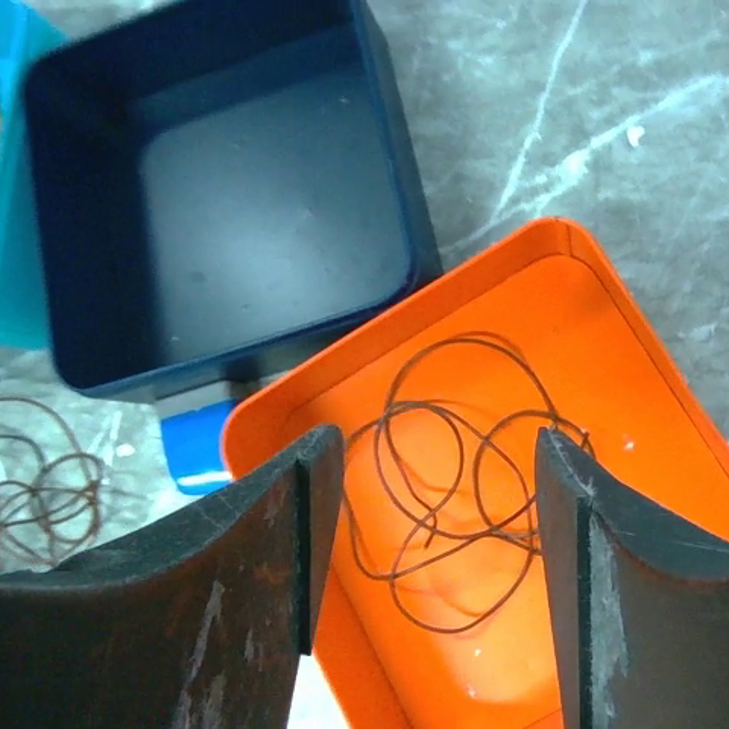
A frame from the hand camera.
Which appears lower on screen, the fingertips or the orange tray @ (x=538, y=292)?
the fingertips

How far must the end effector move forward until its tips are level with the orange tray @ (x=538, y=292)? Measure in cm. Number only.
15.2

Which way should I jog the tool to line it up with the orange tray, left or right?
right

